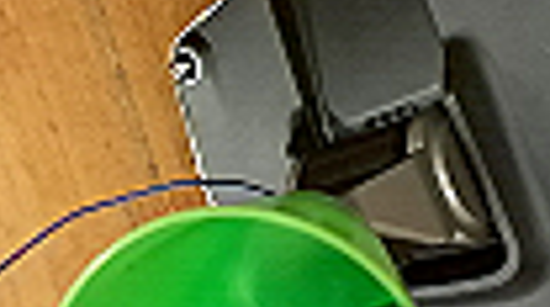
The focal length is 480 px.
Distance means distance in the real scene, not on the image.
- point-to-point distance pixel 230,214–pixel 309,156: 36.1cm
- relative depth pixel 18,145 wrt pixel 230,214: 164.2cm
- nearer the camera, pixel 309,156 or pixel 219,119: Pixel 309,156
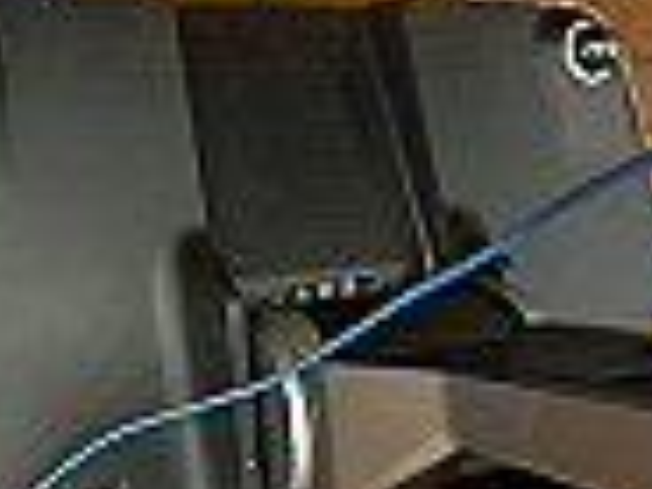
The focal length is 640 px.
- point-to-point distance pixel 407,24–pixel 648,464: 41.2cm
- relative depth pixel 428,258 wrt pixel 386,435: 22.0cm
- nearer the camera, pixel 648,464 or pixel 407,24: Pixel 648,464
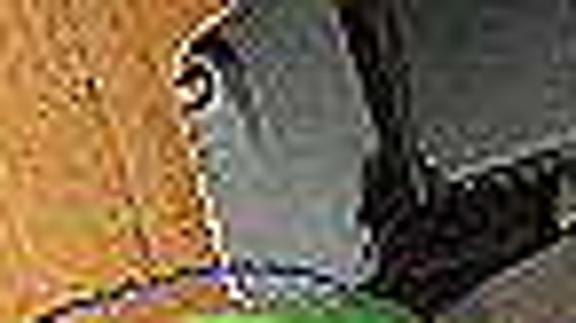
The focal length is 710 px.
- point-to-point distance pixel 43,271–pixel 548,271: 136.3cm
- relative depth pixel 351,27 wrt pixel 548,271: 24.5cm
- nearer the camera, pixel 469,27 or pixel 19,35: Pixel 469,27
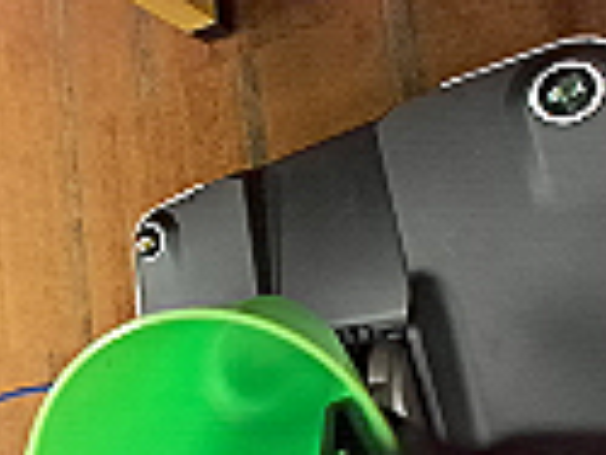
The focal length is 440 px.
- point-to-point distance pixel 332,45–pixel 249,234: 43.5cm
- relative depth pixel 94,162 wrt pixel 511,181: 72.5cm
- nearer the camera, pixel 249,234 or pixel 395,254: Pixel 395,254
